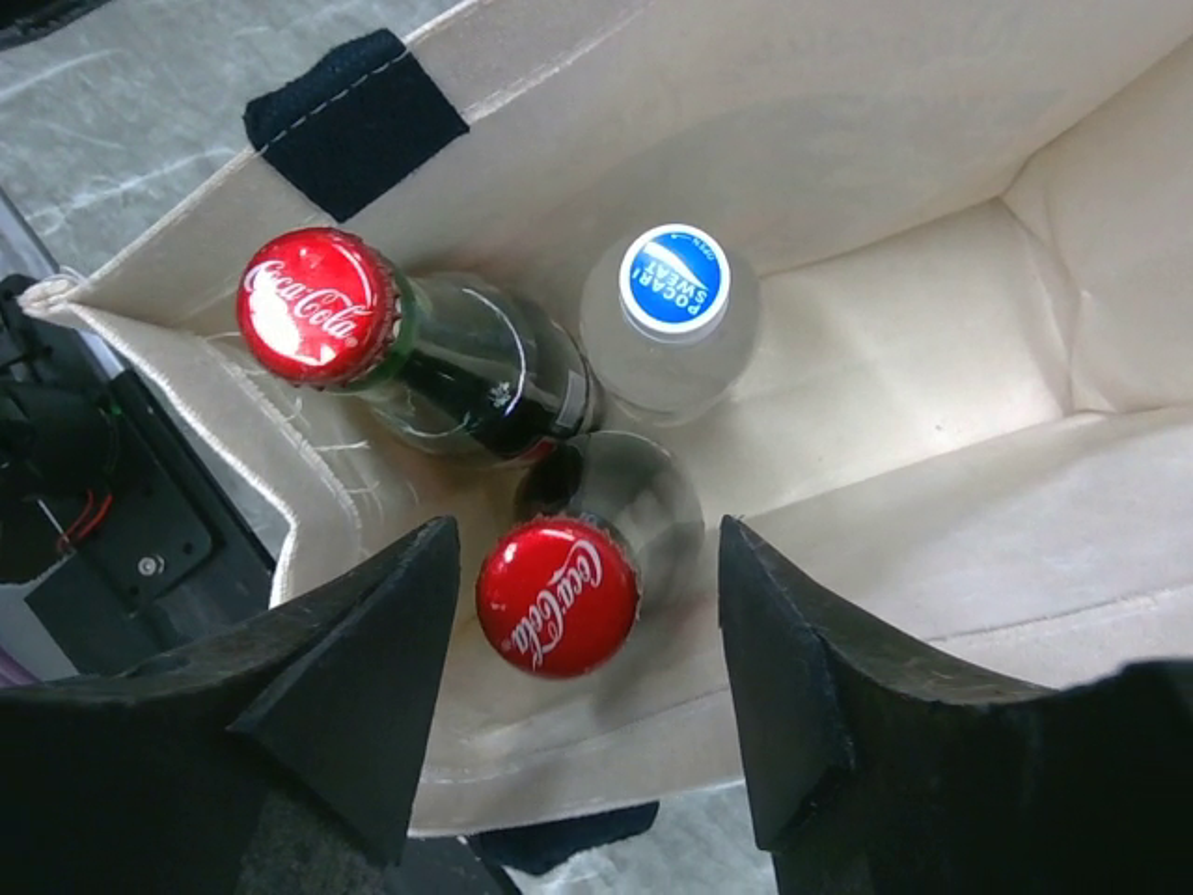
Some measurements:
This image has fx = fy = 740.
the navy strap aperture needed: 3.7cm.
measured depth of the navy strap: 15.5cm.
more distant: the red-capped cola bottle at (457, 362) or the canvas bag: The canvas bag.
